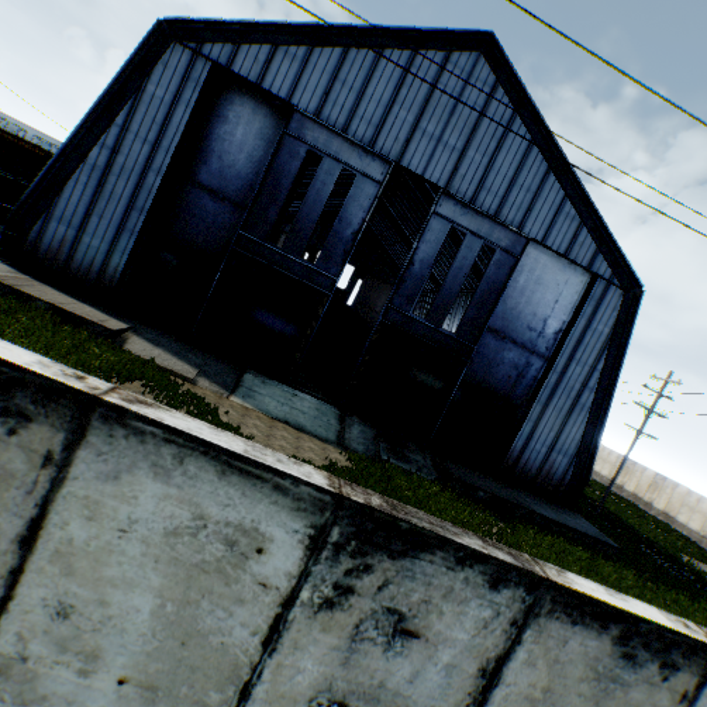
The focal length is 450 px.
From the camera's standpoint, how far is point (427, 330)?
20.1 metres

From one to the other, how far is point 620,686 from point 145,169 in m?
20.7

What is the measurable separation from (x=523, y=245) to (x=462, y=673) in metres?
20.1

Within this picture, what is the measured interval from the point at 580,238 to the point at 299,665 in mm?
22155

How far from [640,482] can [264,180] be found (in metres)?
43.4

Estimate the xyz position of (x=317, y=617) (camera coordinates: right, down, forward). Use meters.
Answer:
(-0.18, 1.34, 2.29)

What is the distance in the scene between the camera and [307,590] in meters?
2.27

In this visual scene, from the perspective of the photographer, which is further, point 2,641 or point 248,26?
point 248,26

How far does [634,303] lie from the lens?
2096 cm

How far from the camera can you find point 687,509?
36.8m

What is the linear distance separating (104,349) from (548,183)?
747 inches

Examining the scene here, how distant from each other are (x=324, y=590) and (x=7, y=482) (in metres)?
1.55

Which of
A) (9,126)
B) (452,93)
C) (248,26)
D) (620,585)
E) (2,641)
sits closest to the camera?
(2,641)

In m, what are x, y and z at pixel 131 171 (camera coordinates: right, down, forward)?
(-8.80, -7.27, 18.14)

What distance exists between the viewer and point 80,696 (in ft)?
7.26

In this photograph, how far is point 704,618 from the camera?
16.0 meters

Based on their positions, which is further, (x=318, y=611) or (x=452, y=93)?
(x=452, y=93)

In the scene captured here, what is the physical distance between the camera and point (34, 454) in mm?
2040

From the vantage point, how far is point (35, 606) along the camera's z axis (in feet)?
6.99

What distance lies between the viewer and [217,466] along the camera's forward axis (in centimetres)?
213

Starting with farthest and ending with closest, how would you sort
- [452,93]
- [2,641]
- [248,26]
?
1. [452,93]
2. [248,26]
3. [2,641]

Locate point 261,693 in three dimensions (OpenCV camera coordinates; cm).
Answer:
(-47, 174, 231)

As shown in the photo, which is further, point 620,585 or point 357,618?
point 620,585
